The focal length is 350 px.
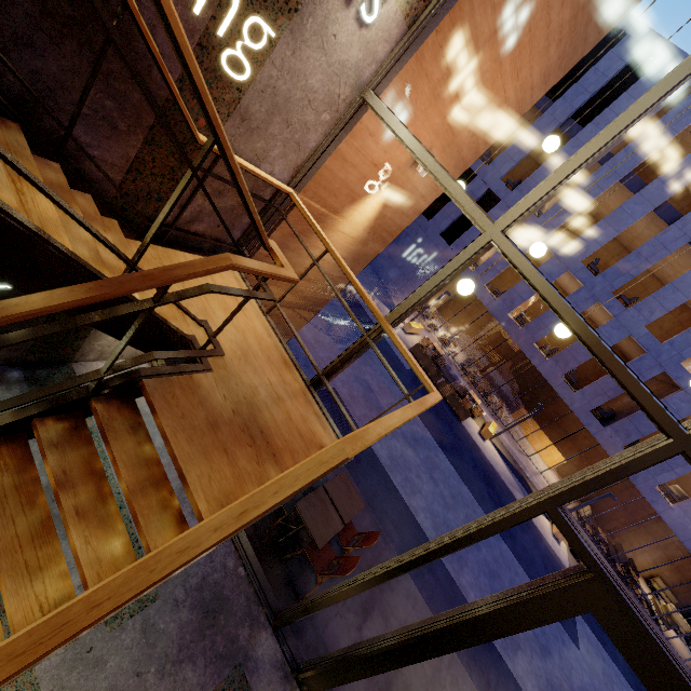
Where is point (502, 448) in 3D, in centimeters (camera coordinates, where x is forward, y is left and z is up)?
(1781, -810, -532)

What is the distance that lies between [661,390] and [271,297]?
21.2 meters

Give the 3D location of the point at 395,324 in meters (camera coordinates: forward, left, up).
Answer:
(3.41, -0.50, 0.21)

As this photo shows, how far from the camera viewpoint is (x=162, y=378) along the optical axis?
2502mm

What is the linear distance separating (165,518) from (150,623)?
7.53ft

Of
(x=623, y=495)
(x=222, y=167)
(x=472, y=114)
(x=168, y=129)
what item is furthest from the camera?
(x=623, y=495)

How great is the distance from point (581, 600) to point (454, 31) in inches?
206

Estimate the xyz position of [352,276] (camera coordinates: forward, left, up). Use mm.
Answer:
(3439, -70, 683)

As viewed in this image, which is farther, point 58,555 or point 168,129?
point 58,555

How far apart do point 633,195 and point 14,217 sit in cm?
2122

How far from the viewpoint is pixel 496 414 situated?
20.5 metres

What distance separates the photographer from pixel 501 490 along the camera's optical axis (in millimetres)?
13898

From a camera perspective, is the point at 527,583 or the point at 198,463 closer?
the point at 198,463

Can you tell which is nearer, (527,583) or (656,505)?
(527,583)

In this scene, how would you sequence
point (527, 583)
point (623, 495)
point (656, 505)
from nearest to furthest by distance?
point (527, 583)
point (656, 505)
point (623, 495)

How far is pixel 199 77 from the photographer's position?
1.35m

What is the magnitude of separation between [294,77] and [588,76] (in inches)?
819

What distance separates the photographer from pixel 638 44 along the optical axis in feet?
50.8

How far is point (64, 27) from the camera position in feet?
6.62

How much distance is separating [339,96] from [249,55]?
1.00 meters

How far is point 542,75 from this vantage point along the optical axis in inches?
190

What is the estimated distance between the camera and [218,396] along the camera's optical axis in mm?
2771

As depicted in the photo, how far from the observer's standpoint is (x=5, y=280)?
1.60 metres
